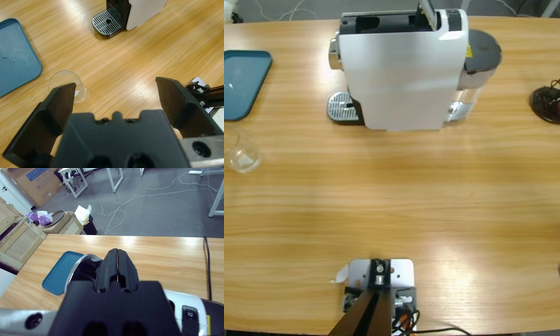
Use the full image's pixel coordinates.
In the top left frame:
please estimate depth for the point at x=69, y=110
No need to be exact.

About 11 cm.

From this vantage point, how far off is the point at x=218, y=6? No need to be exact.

About 45 cm.

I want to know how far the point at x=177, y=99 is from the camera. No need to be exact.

About 8 cm.

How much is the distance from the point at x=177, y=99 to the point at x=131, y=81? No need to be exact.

About 25 cm.

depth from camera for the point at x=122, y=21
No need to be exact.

About 32 cm.

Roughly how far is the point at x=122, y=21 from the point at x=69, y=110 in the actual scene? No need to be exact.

About 33 cm.

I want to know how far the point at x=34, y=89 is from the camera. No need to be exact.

About 30 cm.

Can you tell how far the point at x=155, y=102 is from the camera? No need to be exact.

About 33 cm.

